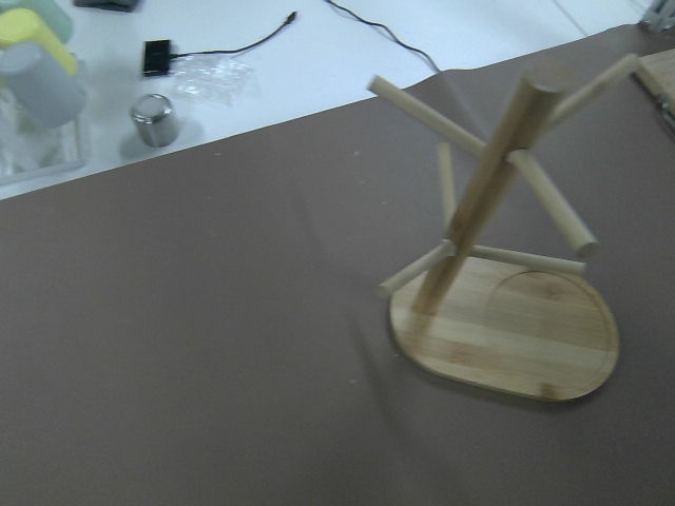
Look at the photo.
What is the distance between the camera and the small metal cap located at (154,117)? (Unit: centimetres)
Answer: about 67.3 cm
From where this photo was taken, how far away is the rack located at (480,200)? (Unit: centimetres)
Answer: about 31.6 cm
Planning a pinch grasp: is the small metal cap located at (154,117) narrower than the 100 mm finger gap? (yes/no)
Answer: yes
